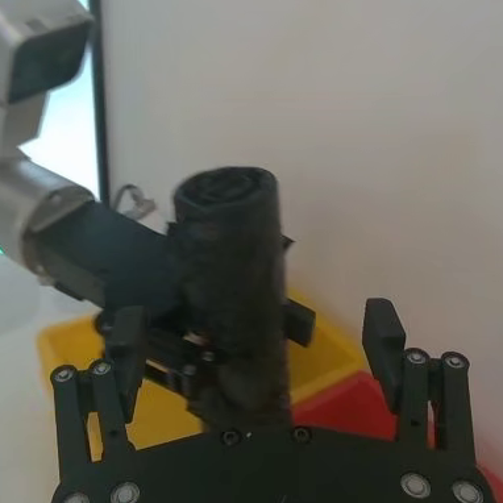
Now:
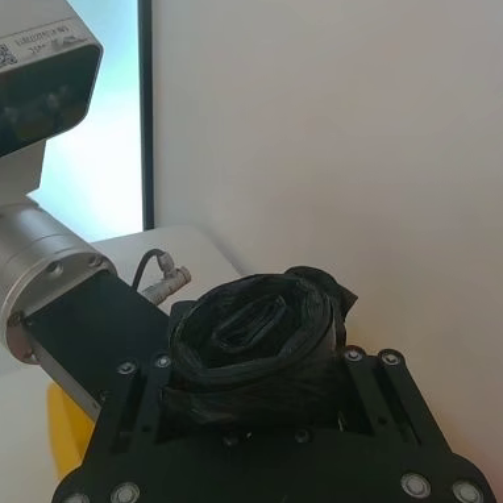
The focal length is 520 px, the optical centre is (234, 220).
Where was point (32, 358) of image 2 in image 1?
[39, 269]
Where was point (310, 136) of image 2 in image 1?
[247, 112]
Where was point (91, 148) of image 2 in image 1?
[48, 140]
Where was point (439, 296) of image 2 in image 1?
[357, 232]
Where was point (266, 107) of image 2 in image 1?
[209, 90]
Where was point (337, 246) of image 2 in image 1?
hidden
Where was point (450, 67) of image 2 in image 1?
[352, 45]
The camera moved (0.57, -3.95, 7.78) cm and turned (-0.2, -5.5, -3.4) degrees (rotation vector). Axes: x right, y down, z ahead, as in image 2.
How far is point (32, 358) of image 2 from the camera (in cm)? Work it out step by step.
In image 1: (39, 269)
Lens distortion: small
With the camera's turn undone = (39, 269) rotated by (0.2, 5.5, 3.4) degrees = (92, 256)
Parallax in y = 256 − 358 = -102 px
Pixels from centre = 256 − 220 = 36 px
Depth = (focal length × move down − pixels from centre × move ahead) / parallax = (520 × (-3.95) − 36 × 7.78) / (-102) = (-2054 − 280.08) / (-102) = -2334.08 / (-102) = 22.9 cm
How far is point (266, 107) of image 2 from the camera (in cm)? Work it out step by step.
In image 1: (209, 90)
Lens distortion: small
With the camera's turn undone = (209, 90) rotated by (0.2, 5.5, 3.4) degrees = (267, 88)
Parallax in y = 88 − 107 = -19 px
Pixels from centre = 88 − 220 = -132 px
Depth = (focal length × move down − pixels from centre × move ahead) / parallax = (520 × (-3.95) − (-132) × 7.78) / (-19) = (-2054 − (-1026.96)) / (-19) = -1027.04 / (-19) = 54.1 cm
